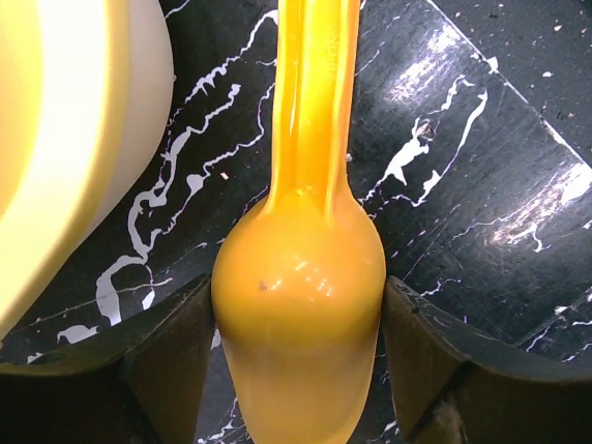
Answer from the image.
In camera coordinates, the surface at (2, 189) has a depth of 0.075 metres.
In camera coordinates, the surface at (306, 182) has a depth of 0.124 metres.
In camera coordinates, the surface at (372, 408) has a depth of 0.164 metres.
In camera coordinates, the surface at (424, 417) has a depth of 0.097 metres.
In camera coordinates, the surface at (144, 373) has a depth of 0.082 metres.
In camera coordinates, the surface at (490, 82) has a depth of 0.131 metres.
